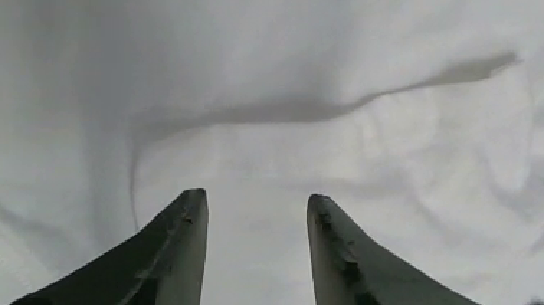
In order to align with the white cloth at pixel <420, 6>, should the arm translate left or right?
right
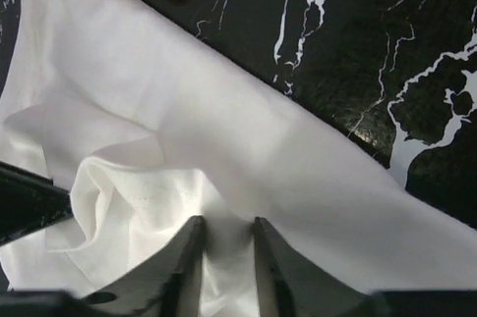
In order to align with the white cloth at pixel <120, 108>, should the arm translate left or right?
left
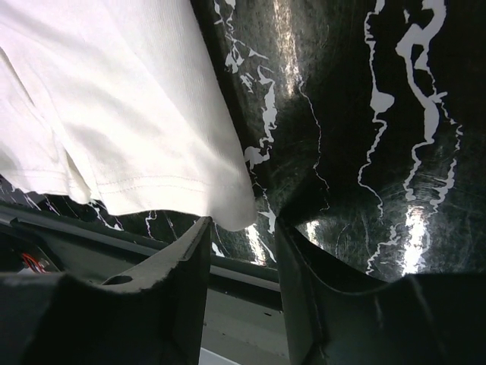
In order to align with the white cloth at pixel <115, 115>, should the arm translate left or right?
left
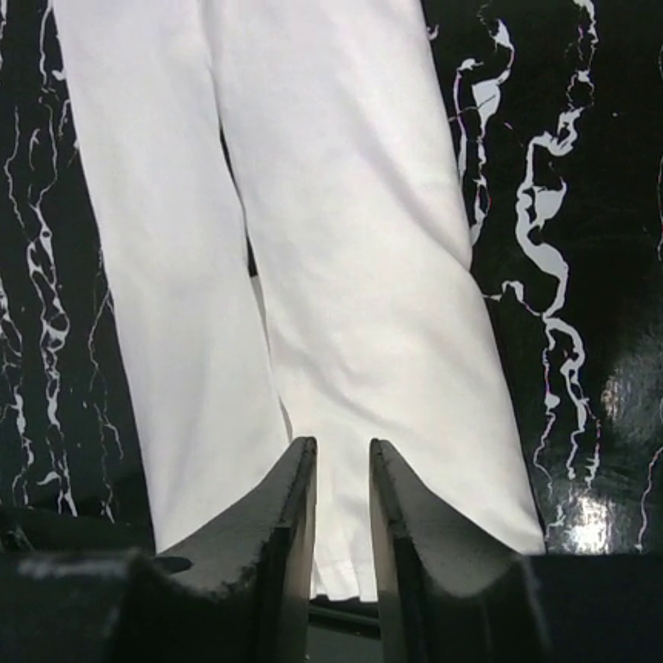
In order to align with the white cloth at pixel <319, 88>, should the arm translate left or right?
left
